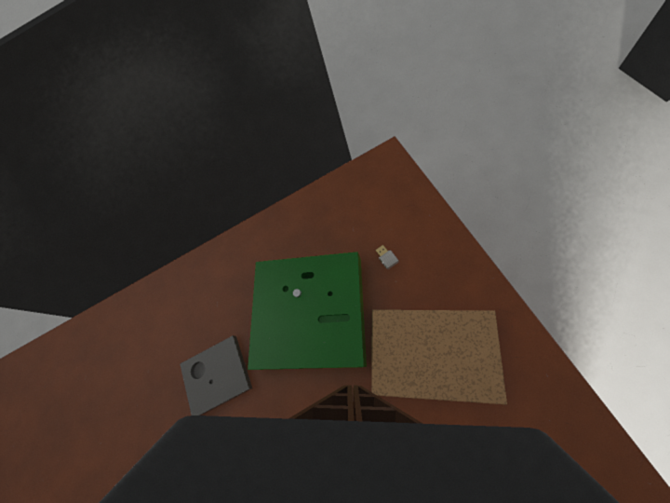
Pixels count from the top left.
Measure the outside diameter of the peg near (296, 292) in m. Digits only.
0.01
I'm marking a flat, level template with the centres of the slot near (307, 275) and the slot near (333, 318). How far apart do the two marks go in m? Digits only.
0.07
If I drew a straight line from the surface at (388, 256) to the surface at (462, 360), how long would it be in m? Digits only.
0.15
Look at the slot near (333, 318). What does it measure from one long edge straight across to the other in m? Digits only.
0.01
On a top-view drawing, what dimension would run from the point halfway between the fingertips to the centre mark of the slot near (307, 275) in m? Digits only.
0.15
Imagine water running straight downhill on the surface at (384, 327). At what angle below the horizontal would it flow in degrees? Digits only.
0
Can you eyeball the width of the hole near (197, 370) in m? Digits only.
0.02
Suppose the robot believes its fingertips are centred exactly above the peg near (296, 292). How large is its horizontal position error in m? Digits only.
0.14
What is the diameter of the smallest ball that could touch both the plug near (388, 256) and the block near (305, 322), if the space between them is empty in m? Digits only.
0.02
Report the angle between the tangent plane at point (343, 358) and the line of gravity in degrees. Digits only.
90
